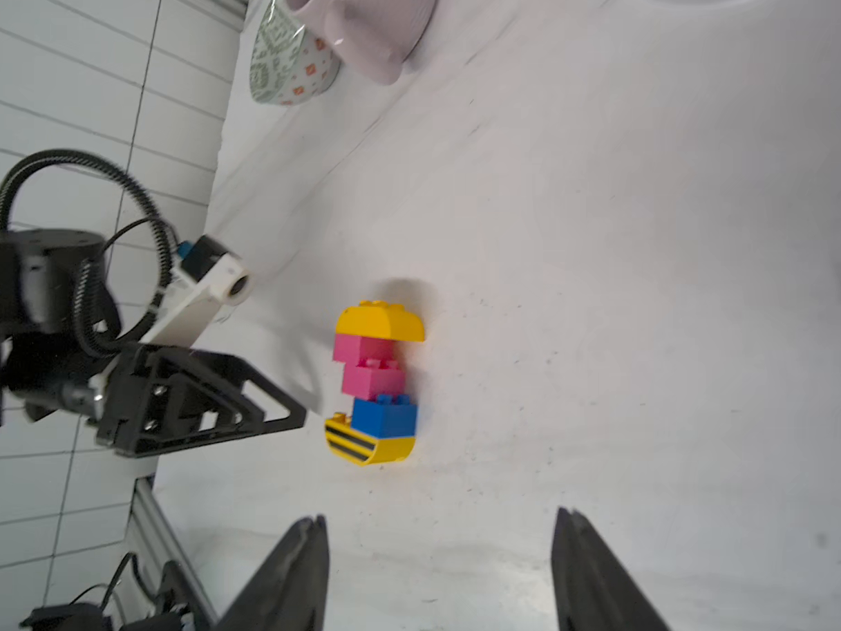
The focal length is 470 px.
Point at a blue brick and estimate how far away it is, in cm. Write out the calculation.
Position in the image: (388, 418)
Endpoints: (352, 416), (416, 416)
Apparent span = 416 - 352 = 64 px
Real span ≈ 4.2 cm
Distance = focal length × real span / apparent span = 470 × 4.2 / 64 = 30.8 cm
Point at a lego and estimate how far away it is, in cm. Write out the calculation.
Position in the image: (379, 320)
Endpoints: (340, 316), (422, 324)
Apparent span = √((422 - 340)² + (324 - 316)²) = 82 px
Real span ≈ 5.8 cm
Distance = focal length × real span / apparent span = 470 × 5.8 / 82 = 33.2 cm
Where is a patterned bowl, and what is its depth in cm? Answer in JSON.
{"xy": [296, 63], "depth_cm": 40.5}
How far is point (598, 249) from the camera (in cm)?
23.9
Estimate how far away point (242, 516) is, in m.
0.460
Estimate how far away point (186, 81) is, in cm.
71.9
